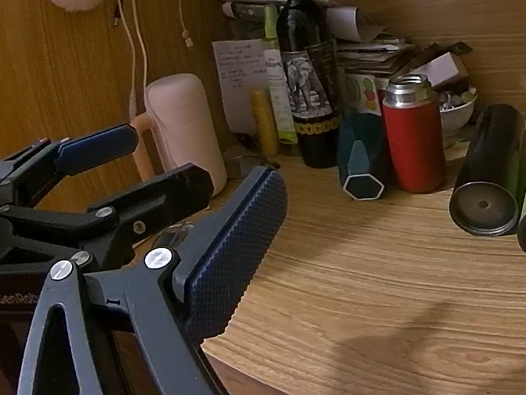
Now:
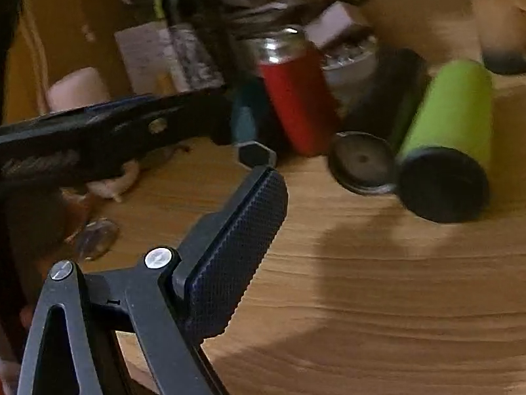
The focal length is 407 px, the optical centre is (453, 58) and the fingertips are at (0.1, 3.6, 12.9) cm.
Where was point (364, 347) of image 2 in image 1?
[490, 362]
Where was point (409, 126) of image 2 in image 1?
out of view
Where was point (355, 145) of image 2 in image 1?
[478, 192]
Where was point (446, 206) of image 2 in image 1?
out of view
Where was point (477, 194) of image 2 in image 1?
out of view
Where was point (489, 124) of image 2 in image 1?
out of view
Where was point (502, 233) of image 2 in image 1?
out of view
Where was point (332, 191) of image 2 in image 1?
[443, 228]
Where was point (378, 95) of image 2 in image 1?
[491, 147]
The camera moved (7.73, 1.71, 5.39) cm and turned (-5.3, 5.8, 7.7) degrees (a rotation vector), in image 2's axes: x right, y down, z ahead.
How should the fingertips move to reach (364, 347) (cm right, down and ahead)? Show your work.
In image 1: (490, 362)
Lens distortion: too large to triangulate
Depth ≈ 18.0 cm
Right of the camera ≈ -4.9 cm
Down from the camera ≈ 16.1 cm
From the fingertips = (right, down, depth) − fingertips = (-4.9, 16.1, 18.0) − (0.1, 3.6, 12.9) = (-5.0, 12.5, 5.1) cm
If I closed now, would that point be between the fingertips? no
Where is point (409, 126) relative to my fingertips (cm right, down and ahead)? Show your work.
In image 1: out of view, so can't triangulate
Depth ≈ 36.5 cm
Right of the camera = (x − centre x) × depth / focal length = (409 − 453) × 36.5 / 407 = -3.9 cm
Down from the camera = (y − centre y) × depth / focal length = (126 − 58) × 36.5 / 407 = 6.1 cm
From the fingertips = (right, down, depth) − fingertips = (-3.9, 6.1, 36.5) − (0.1, 3.6, 12.9) = (-4.0, 2.5, 23.6) cm
If I closed now, would that point be between the fingertips? no
